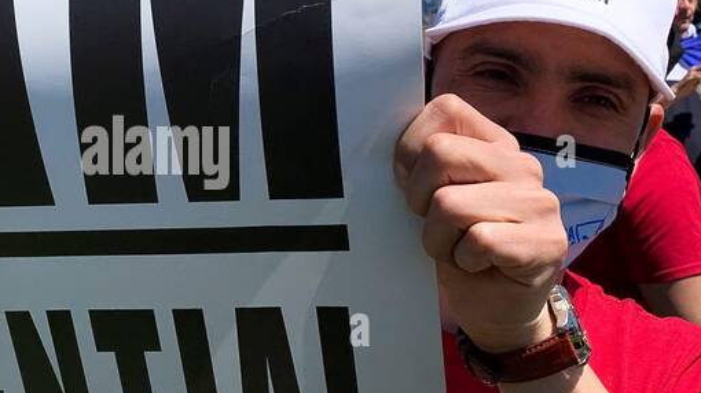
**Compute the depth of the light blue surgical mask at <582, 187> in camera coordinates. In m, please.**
~1.51 meters

